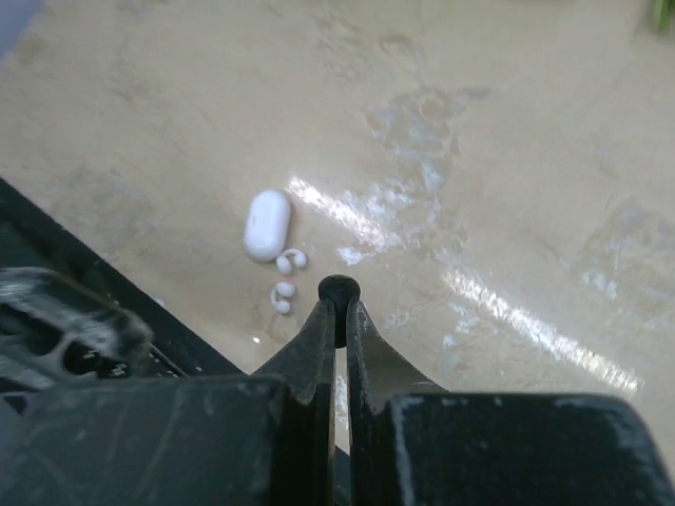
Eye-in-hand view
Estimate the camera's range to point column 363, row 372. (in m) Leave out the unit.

0.082

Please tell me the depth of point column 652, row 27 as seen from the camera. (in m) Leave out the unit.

0.355

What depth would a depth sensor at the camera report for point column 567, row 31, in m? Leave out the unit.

0.372

